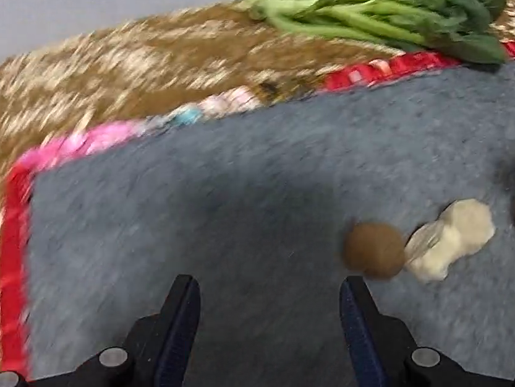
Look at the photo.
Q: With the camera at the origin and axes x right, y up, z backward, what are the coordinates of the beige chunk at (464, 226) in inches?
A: (3.2, -0.7, -5.8)
